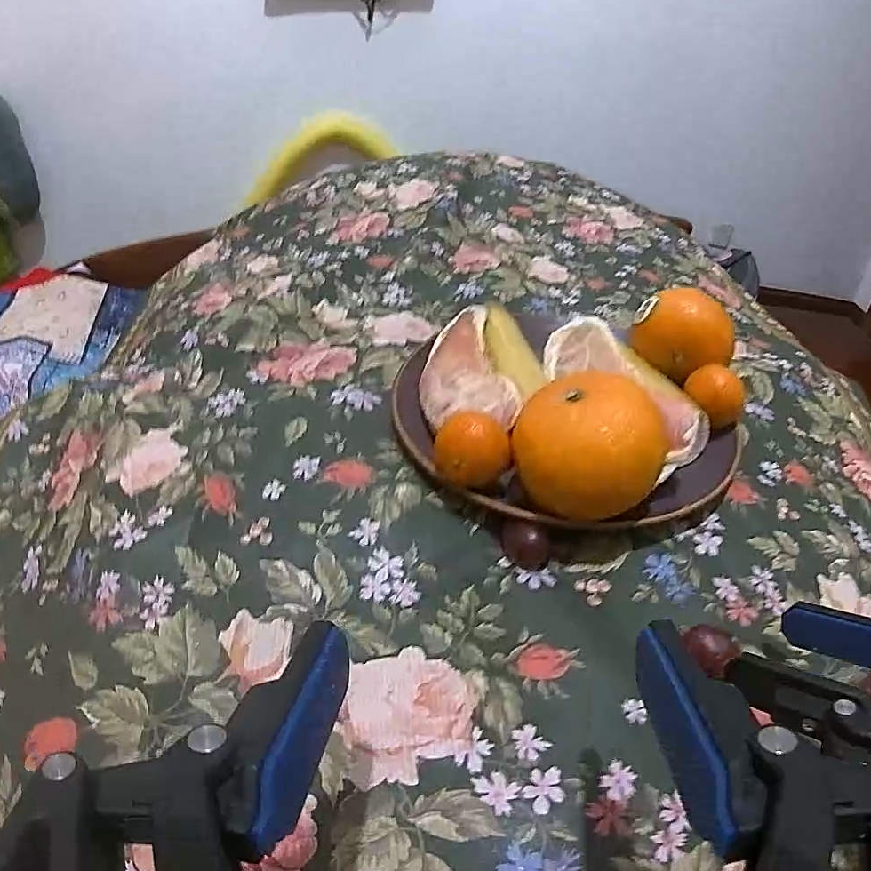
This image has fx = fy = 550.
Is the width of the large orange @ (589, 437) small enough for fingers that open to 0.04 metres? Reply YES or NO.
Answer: NO
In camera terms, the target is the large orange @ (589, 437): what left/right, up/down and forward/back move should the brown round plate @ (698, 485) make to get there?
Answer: Left by 0.063 metres; up by 0.018 metres; back by 0.049 metres
